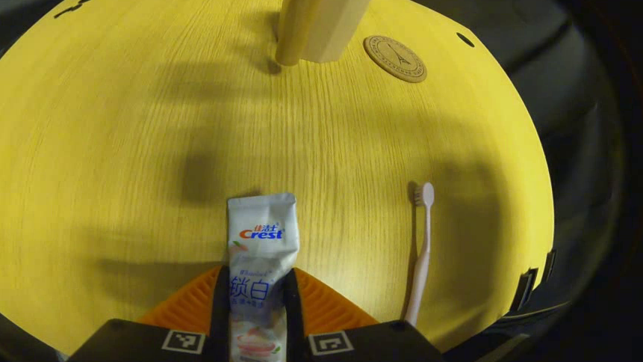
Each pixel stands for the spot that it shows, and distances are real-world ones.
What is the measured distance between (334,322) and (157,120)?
19.5 cm

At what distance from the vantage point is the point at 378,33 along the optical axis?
0.272 meters

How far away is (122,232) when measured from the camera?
121 millimetres

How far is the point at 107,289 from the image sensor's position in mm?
104

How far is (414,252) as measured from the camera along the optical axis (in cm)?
19.5

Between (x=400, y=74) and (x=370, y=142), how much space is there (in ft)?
0.406

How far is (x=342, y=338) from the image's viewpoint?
0.228 feet

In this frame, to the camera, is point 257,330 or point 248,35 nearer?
point 257,330

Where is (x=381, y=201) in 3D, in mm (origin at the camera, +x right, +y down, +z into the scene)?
(51, 19, 195)

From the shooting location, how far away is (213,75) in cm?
17.6

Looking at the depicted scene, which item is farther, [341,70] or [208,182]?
[341,70]

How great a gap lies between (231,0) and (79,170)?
29.7 cm

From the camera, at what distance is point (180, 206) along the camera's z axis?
0.143 metres

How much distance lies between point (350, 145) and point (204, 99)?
0.129 m

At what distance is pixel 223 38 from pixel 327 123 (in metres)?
0.150

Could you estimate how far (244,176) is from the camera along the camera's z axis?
163 mm

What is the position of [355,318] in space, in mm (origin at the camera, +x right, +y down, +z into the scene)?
(19, 68, 90)

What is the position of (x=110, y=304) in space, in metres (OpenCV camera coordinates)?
(-0.145, 0.112, 0.102)

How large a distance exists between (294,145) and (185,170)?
0.085m

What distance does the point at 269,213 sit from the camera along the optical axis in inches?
5.72

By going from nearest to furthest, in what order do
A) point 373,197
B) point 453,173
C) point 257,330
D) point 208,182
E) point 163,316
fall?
point 163,316, point 257,330, point 208,182, point 373,197, point 453,173

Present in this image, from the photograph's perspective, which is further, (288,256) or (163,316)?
(288,256)

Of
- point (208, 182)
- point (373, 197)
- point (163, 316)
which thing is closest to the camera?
point (163, 316)
